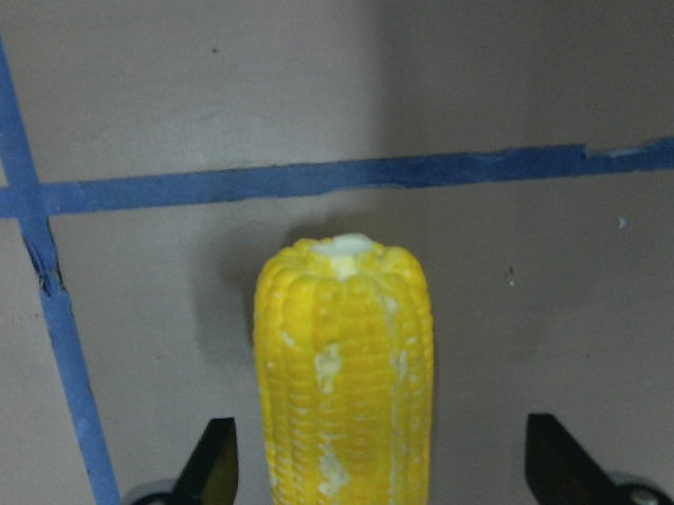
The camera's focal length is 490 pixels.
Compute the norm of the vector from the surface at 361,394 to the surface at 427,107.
88 millimetres

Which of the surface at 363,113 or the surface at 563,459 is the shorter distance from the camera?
The surface at 563,459

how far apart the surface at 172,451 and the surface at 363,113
144 millimetres

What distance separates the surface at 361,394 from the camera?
139 millimetres

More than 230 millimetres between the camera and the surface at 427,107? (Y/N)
N

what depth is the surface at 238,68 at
145 millimetres

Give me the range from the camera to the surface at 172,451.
188 millimetres

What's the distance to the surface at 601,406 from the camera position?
189 millimetres

